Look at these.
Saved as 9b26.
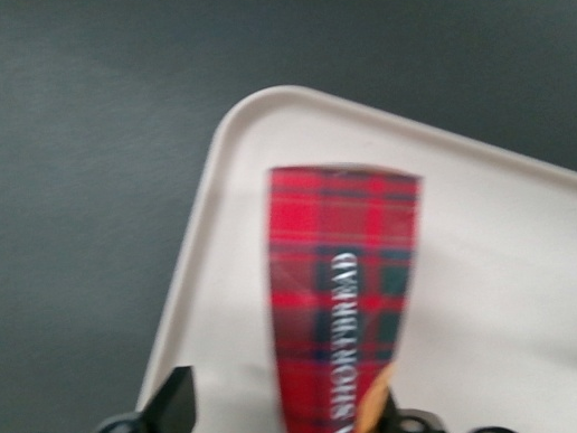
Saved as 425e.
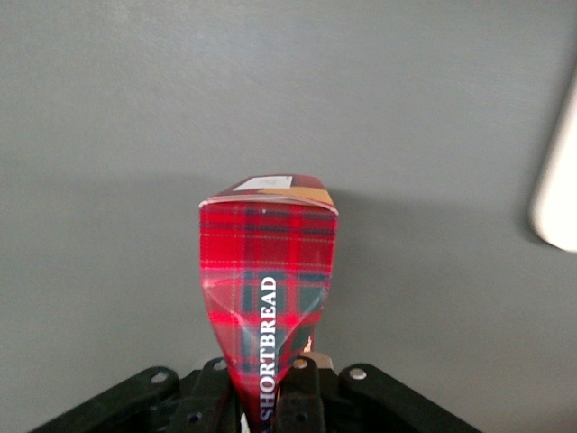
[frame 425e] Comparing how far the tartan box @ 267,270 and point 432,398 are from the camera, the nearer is the tartan box @ 267,270.
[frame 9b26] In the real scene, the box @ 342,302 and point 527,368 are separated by 16 centimeters, point to point.
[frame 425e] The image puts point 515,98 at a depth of 28 centimeters.
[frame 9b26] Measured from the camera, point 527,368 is 21 centimeters away.
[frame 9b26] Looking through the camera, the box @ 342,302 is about 11 centimeters away.
